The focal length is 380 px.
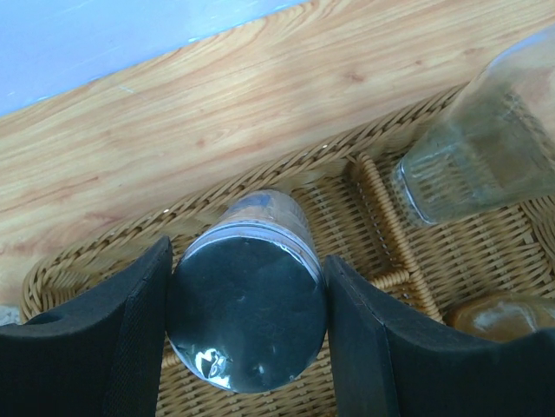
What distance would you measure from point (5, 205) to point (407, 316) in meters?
0.384

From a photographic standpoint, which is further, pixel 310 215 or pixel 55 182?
pixel 55 182

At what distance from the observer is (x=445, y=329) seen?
0.260 ft

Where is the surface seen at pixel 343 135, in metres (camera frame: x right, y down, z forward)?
(0.046, -0.051, 0.265)

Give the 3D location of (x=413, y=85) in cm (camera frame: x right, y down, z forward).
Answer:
(11.8, -10.7, 33.3)

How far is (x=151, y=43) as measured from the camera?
1.097 ft

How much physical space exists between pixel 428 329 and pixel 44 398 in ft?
0.226

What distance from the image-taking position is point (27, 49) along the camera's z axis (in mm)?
292

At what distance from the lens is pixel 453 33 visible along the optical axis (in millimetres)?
337

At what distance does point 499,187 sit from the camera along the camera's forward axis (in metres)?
0.160

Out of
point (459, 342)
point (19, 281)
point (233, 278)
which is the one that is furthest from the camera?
point (19, 281)

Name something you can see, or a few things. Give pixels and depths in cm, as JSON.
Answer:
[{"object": "silver-lidded shaker", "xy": [247, 317], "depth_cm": 11.9}]

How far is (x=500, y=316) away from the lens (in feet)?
0.811

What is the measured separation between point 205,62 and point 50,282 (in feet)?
0.760

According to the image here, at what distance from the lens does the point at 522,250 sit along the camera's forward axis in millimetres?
298

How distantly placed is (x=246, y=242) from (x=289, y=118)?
0.237 m

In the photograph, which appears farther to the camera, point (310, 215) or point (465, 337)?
point (310, 215)

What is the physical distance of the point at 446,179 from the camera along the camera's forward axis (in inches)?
7.89
